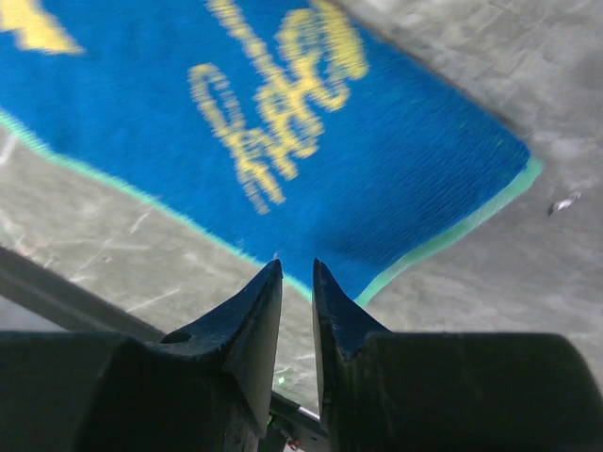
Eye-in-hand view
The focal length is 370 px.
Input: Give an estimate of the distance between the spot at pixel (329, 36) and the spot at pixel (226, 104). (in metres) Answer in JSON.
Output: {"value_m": 0.04}
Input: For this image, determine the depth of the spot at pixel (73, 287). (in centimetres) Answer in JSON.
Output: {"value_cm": 31}
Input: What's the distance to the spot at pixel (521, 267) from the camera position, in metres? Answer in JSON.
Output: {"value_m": 0.14}
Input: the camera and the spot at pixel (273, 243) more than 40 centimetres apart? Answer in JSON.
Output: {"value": false}
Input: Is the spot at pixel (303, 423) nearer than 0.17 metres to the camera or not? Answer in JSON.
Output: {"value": false}
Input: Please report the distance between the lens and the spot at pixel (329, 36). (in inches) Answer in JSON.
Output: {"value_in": 4}
